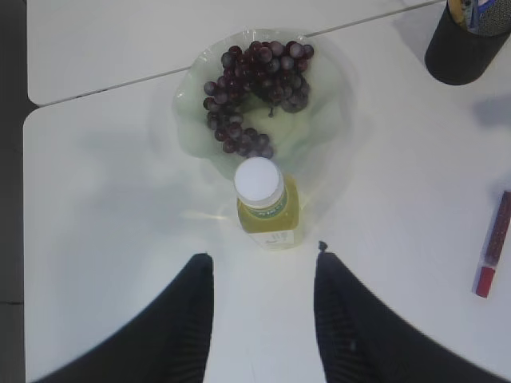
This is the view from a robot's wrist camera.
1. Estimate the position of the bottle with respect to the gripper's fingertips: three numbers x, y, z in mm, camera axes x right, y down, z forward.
(8, -8, 211)
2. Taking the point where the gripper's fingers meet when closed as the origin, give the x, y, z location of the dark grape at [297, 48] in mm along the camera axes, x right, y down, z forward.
(50, -199, 383)
